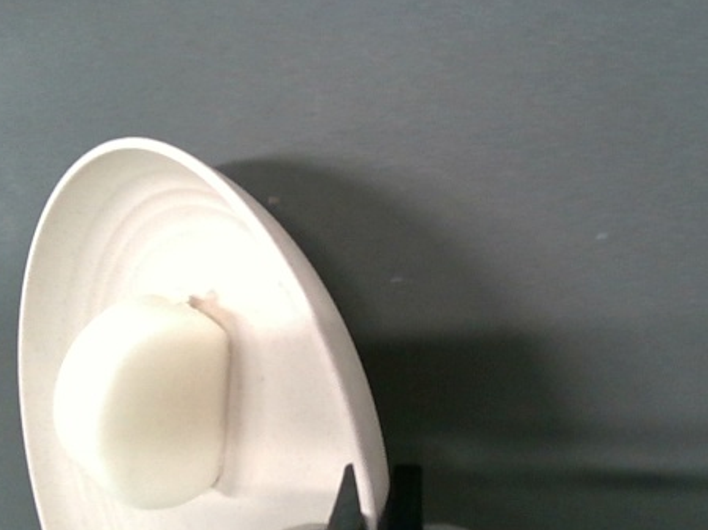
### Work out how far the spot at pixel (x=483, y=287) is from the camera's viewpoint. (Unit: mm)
roughly 181 millimetres

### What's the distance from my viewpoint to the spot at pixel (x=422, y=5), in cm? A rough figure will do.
roughly 18 centimetres

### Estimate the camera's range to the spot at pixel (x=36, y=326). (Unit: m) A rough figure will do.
roughly 0.23 metres

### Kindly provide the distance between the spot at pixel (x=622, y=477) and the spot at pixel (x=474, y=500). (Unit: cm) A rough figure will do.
roughly 5 centimetres

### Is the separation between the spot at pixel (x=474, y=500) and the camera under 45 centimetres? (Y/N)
Y

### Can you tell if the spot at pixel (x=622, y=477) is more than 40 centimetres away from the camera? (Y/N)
N

